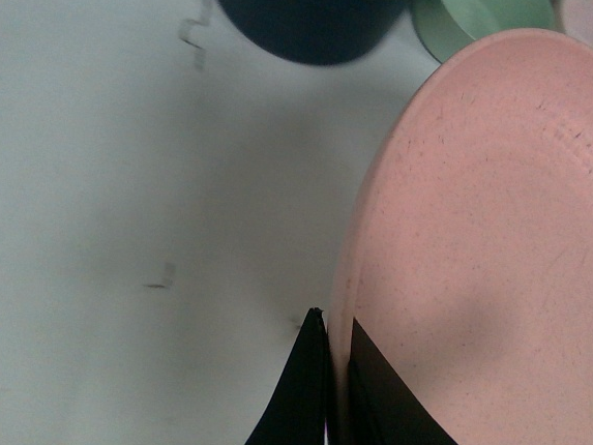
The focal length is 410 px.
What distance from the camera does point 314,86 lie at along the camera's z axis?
322 millimetres

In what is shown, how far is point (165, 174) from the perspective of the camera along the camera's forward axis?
261mm

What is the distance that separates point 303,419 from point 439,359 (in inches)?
3.26

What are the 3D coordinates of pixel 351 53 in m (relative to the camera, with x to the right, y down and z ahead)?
(0.041, -0.127, 0.311)

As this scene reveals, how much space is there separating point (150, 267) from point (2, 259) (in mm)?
77

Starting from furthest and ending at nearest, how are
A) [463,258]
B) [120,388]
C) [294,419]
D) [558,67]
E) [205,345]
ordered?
[205,345] > [120,388] > [558,67] > [463,258] > [294,419]

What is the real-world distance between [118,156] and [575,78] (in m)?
0.241

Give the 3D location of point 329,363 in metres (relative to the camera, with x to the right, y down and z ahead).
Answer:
(0.007, 0.029, 0.084)

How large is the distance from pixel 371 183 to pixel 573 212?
143mm

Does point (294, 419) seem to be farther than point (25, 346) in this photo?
No

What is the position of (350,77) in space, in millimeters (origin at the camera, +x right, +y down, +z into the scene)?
(43, -118, 337)

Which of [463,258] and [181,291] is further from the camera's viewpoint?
[181,291]

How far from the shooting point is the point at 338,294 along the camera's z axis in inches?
3.45

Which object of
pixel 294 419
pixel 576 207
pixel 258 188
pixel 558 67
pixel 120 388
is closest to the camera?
pixel 294 419

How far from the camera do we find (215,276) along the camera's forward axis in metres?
0.252

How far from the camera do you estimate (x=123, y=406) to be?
0.704 ft

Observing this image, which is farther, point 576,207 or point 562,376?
point 576,207

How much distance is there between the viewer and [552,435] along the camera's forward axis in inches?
6.10

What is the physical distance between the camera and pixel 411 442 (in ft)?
0.204

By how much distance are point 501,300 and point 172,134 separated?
21.5cm

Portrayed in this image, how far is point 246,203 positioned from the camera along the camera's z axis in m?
0.273

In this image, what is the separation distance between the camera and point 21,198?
0.228 m

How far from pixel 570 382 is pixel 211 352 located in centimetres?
17.4
